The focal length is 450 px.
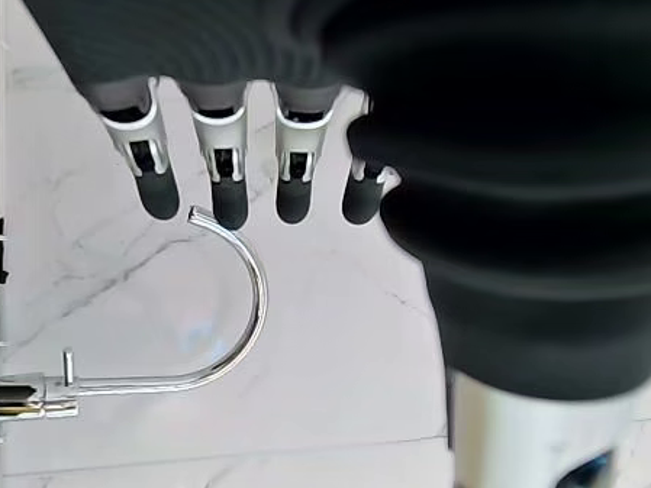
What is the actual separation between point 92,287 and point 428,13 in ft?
1.97

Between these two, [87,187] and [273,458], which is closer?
[87,187]

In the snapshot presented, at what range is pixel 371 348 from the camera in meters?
0.73

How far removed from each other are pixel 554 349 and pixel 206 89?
8.7cm

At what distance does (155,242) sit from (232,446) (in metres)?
0.32

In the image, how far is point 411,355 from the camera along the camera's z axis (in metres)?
0.76

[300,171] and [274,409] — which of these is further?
[274,409]

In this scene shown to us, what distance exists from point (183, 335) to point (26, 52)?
15.53 inches

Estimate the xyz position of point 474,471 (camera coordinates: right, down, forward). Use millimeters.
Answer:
(25, 38, 73)

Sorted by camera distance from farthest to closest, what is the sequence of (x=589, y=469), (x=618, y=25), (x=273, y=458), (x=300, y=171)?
(x=273, y=458) > (x=300, y=171) > (x=589, y=469) > (x=618, y=25)

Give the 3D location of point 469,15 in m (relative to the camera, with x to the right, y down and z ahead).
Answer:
(0.014, -0.023, 0.051)

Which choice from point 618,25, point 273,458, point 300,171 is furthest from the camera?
point 273,458

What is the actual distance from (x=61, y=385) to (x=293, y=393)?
1.116 ft

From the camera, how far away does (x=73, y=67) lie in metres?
0.08

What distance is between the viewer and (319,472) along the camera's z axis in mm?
676

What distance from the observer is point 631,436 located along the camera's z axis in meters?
0.94

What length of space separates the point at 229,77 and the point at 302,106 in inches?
2.68

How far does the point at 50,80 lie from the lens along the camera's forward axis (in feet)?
1.83

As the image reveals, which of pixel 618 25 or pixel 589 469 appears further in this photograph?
pixel 589 469

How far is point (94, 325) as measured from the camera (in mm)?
555

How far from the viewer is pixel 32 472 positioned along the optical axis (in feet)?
1.67

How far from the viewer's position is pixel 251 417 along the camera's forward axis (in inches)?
25.02

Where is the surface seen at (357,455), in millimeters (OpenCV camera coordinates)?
(52, 350, 706)
